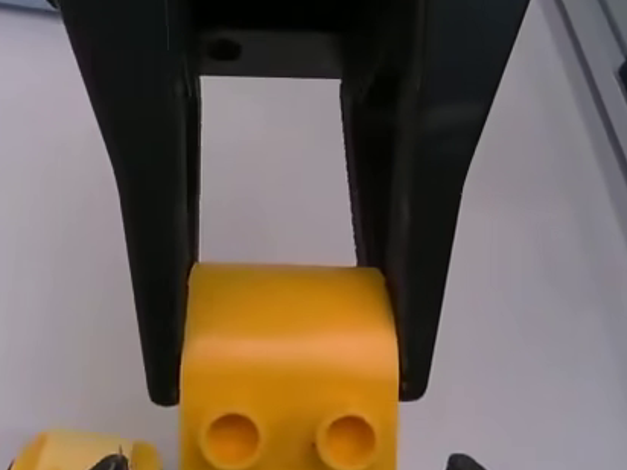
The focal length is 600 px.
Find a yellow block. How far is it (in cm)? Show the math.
Position in the image: (288, 412)
Edge pixels: (182, 448), (395, 452)
Size in pixels = √((395 - 182)² + (452 - 448)²) = 213 px
True size ≈ 3.0 cm
Depth = focal length × true size / size in pixels = 600 × 3.0 / 213 = 8.5 cm
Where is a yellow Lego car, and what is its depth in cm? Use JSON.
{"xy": [58, 457], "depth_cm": 22.2}
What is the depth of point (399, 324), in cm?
9.2
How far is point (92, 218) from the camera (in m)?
0.33
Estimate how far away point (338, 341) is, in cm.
8.7
